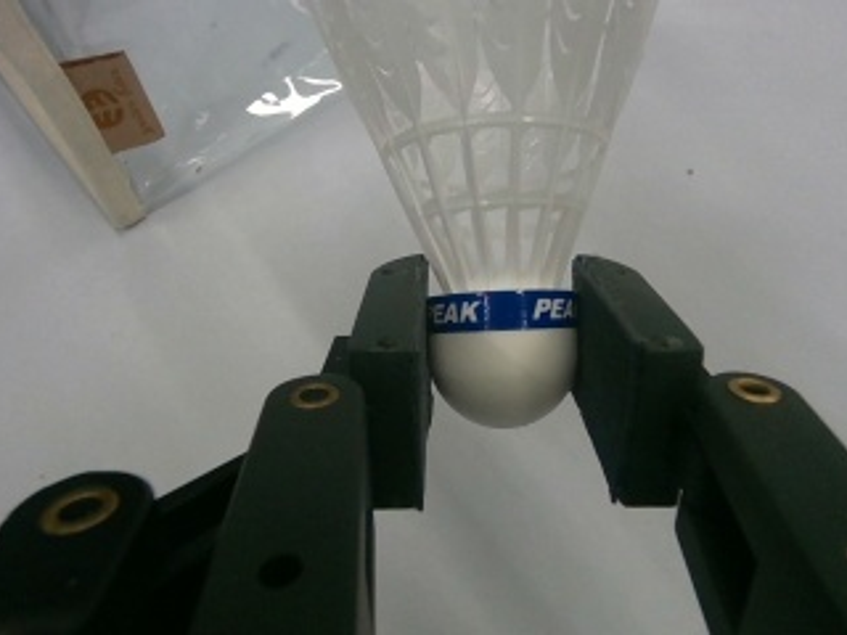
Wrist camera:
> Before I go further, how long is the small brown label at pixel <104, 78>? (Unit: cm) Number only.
3
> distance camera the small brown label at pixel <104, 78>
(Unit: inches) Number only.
7
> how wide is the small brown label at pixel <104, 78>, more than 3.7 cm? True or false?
False.
